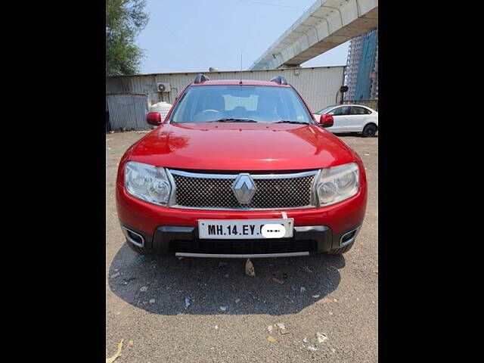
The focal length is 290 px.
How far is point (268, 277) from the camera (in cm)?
229.1
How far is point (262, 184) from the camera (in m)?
1.800
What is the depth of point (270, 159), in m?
1.814
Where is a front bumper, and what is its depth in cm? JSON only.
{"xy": [187, 240], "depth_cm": 179.6}
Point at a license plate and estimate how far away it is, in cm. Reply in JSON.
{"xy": [245, 228], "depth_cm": 175.9}
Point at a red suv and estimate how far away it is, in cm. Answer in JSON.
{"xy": [240, 176], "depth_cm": 177.3}
